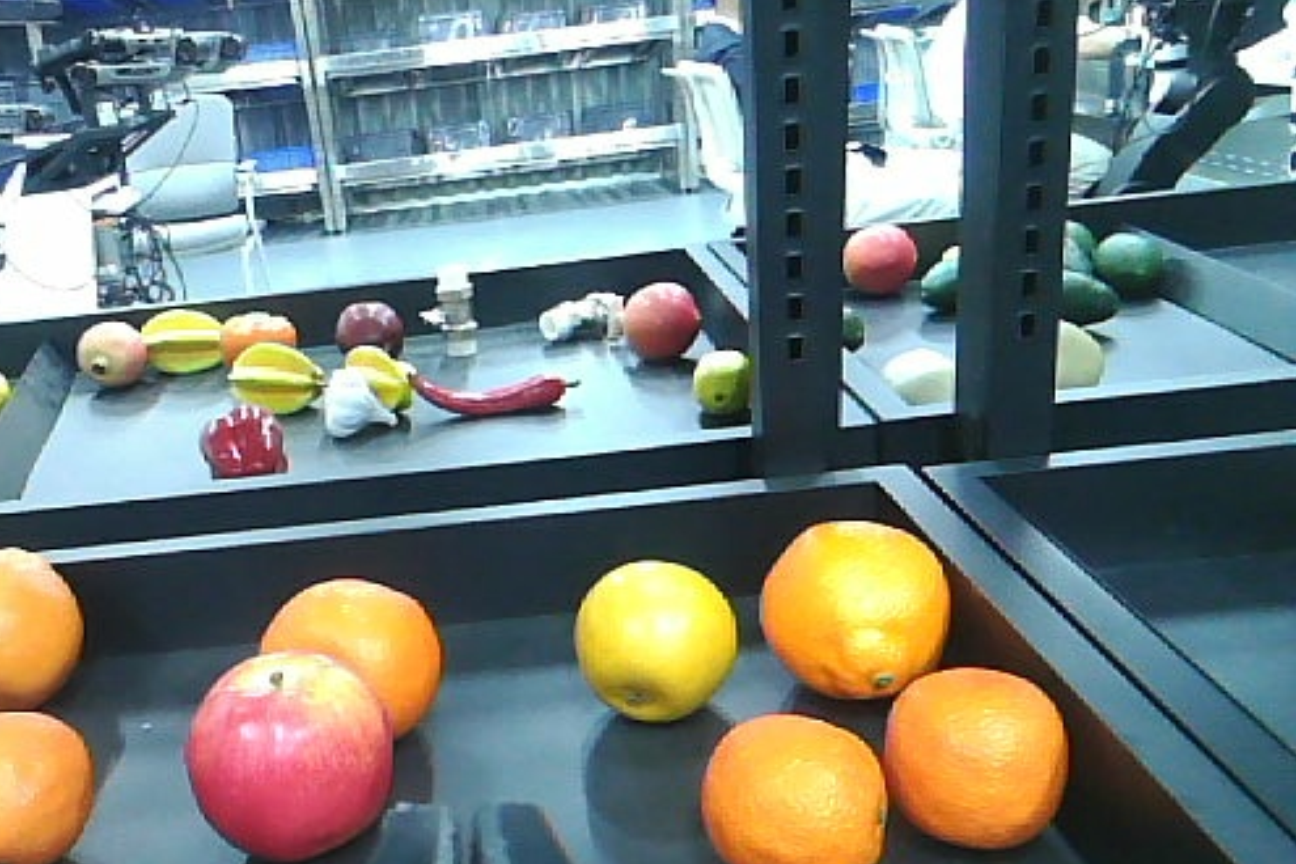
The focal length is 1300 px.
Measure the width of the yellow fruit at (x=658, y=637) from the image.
Around 0.085 m, I'd say.
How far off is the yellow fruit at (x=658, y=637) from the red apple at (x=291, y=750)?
roughly 0.198 m
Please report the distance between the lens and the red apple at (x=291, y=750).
It's about 0.577 m away.
